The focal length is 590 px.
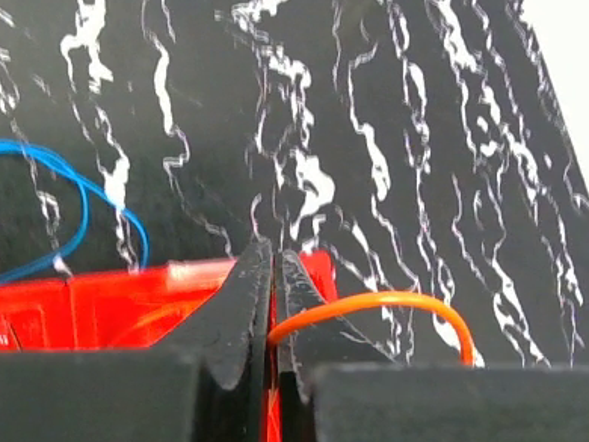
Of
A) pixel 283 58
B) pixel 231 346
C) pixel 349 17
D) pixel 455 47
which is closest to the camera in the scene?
pixel 231 346

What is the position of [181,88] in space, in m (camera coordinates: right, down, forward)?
(-0.070, -0.082, 0.360)

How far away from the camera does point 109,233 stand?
0.321 meters

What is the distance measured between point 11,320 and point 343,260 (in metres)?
0.209

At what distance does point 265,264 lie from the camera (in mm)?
131

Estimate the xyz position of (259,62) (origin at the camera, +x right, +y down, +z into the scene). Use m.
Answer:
(-0.024, -0.106, 0.389)

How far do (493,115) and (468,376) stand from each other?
464mm

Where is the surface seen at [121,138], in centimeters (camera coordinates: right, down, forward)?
(-10.0, -4.8, 33.6)

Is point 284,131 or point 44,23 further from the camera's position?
point 284,131

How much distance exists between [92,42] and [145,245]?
0.413 ft

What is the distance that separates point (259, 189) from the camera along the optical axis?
1.201 feet

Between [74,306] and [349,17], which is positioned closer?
[74,306]

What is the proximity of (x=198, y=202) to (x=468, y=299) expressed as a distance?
202mm

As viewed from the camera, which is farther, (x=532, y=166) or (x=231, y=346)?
(x=532, y=166)

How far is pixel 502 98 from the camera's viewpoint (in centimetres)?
48.1

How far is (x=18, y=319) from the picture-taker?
0.736ft

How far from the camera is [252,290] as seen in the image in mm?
113

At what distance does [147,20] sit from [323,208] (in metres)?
0.164

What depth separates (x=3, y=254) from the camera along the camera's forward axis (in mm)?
295

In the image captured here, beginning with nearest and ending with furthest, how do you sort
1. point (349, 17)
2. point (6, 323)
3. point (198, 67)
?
point (6, 323) → point (198, 67) → point (349, 17)

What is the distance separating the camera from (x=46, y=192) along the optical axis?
1.022 ft

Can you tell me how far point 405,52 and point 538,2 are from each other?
18.0cm

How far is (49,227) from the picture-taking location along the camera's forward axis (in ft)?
1.011
